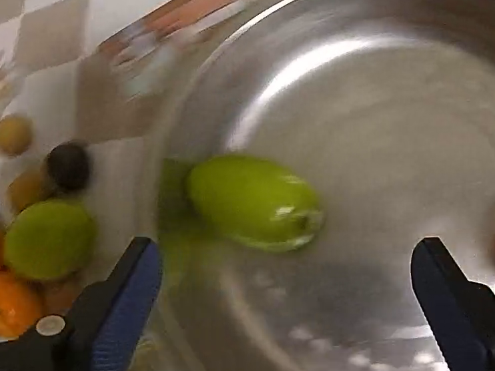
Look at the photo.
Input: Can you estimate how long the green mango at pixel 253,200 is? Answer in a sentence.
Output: Along its longest axis, the green mango at pixel 253,200 measures 6.1 cm.
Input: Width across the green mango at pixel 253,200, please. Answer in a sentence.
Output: For the green mango at pixel 253,200, the width is 3.6 cm.
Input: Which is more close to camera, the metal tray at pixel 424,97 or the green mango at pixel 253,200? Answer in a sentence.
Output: Of the metal tray at pixel 424,97 and the green mango at pixel 253,200, nearest the camera position is the green mango.
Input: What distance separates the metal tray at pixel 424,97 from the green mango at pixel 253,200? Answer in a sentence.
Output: Going straight from the metal tray at pixel 424,97 to the green mango at pixel 253,200 covers 10.2 cm.
